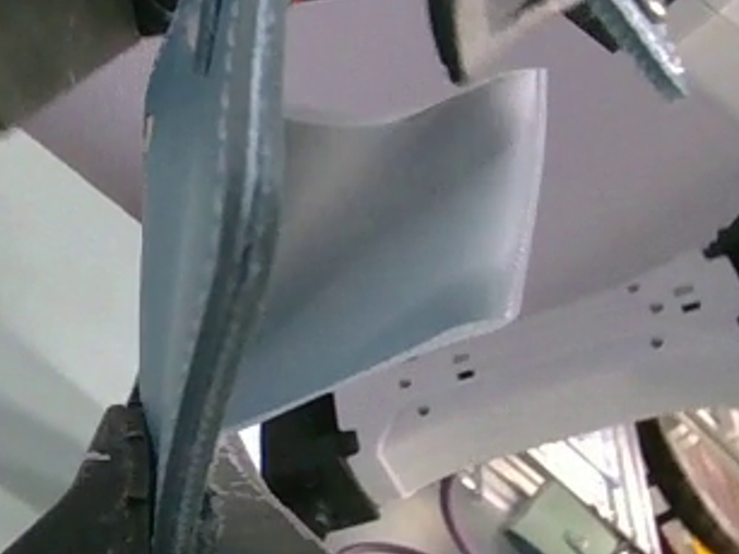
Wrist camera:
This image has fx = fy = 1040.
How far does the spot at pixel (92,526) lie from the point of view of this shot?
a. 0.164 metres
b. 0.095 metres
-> b. 0.095 metres
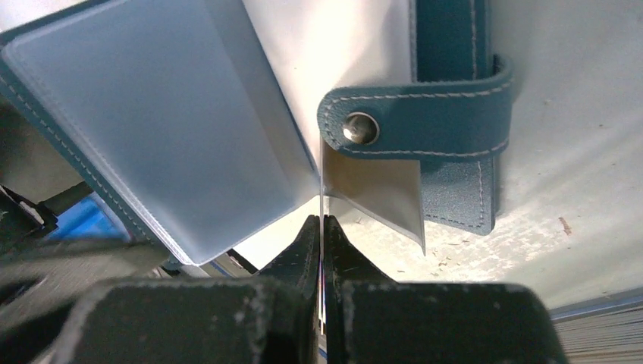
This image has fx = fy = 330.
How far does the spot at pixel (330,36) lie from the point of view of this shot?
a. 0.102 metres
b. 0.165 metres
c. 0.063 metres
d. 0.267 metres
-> a. 0.102 metres
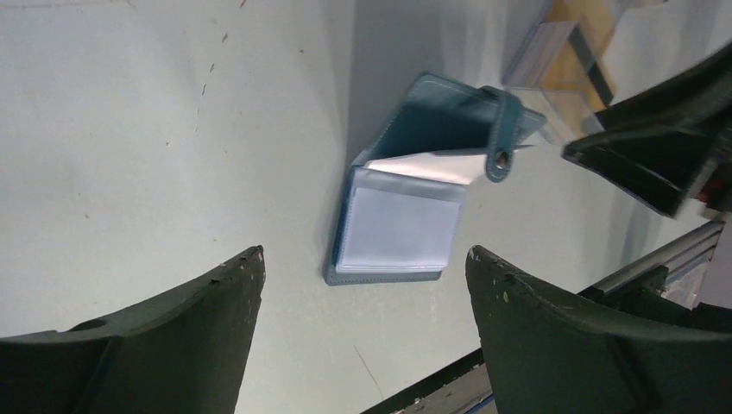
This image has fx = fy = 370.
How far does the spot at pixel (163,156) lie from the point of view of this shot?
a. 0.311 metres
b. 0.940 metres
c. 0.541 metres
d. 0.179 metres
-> d. 0.179 metres
